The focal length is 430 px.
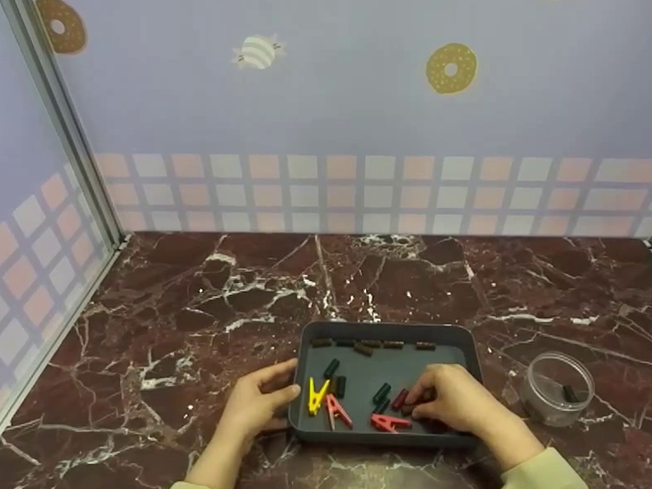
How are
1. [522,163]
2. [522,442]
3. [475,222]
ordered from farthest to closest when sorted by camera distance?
[475,222]
[522,163]
[522,442]

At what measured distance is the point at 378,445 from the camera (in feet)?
1.926

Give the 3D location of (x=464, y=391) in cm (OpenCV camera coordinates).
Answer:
(17.4, 18.5, 54.2)

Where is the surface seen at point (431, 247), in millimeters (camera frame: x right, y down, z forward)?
(223, 6, 901)

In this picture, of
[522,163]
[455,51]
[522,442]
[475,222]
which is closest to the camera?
[522,442]

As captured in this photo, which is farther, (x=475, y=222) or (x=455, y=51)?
(x=475, y=222)

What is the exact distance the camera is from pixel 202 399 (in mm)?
648

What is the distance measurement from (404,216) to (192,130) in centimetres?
46.9

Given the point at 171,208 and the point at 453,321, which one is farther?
the point at 171,208

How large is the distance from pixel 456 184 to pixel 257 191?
0.416 m

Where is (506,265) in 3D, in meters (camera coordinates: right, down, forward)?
(0.362, 0.042, 0.856)

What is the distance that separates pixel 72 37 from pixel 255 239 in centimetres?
48.0

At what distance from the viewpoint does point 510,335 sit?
2.373ft

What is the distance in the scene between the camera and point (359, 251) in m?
0.900

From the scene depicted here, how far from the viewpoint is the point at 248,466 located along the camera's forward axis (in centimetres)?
57.2

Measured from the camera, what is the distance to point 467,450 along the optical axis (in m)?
0.577

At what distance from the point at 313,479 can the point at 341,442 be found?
0.058 meters

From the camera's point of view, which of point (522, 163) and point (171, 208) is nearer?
point (522, 163)

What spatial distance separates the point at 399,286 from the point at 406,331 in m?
0.115

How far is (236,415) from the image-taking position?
535 mm

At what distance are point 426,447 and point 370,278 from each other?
33.4 centimetres

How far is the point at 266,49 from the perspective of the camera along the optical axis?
2.424ft

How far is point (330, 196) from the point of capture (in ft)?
3.009
